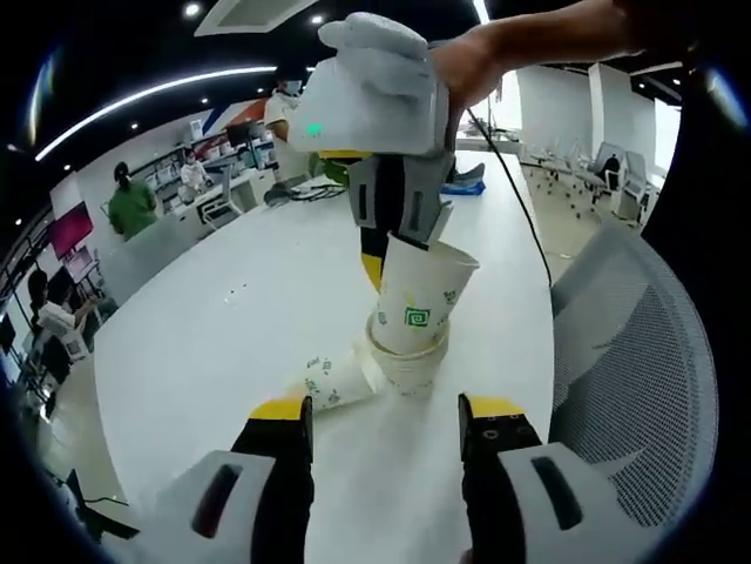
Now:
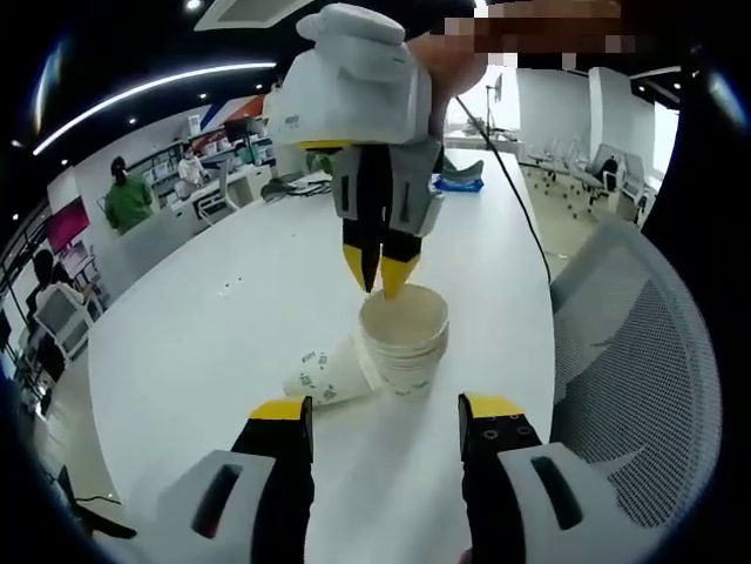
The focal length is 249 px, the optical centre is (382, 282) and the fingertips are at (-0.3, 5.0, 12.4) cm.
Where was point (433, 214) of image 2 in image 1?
[442, 223]
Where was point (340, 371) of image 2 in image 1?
[343, 376]
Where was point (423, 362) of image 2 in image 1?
[426, 363]
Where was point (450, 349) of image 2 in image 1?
[451, 350]
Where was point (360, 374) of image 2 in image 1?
[362, 378]
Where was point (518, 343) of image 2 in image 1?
[518, 346]
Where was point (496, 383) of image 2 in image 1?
[497, 385]
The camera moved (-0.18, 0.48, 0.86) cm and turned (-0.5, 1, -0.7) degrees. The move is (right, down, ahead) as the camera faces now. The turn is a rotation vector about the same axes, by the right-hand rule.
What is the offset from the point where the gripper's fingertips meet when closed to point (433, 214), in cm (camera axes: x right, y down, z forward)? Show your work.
Same point in image 1: (442, 223)
Lens distortion: small
Without the rotation = (442, 223) rotated by (0.5, -1, 0.7) degrees = (438, 222)
Shift in y = 222 − 214 = 8 px, too small to triangulate
Estimated depth ≈ 16.2 cm
Right of the camera ≈ 3.5 cm
Down from the camera ≈ -4.6 cm
From the fingertips = (right, down, depth) − fingertips = (3.5, -4.6, 16.2) − (-0.3, 5.0, 12.4) = (3.8, -9.6, 3.8) cm
Between the fingers? no
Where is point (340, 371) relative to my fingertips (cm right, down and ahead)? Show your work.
Same point in image 1: (343, 376)
Lens distortion: small
Without the rotation = (343, 376) rotated by (0.5, -1, 0.7) degrees = (338, 373)
Shift in x = 338 − 340 = -2 px, too small to triangulate
Estimated depth ≈ 22.5 cm
Right of the camera ≈ -4.0 cm
Down from the camera ≈ 8.5 cm
From the fingertips = (right, down, depth) − fingertips = (-4.0, 8.5, 22.5) − (-0.3, 5.0, 12.4) = (-3.7, 3.5, 10.1) cm
Between the fingers? no
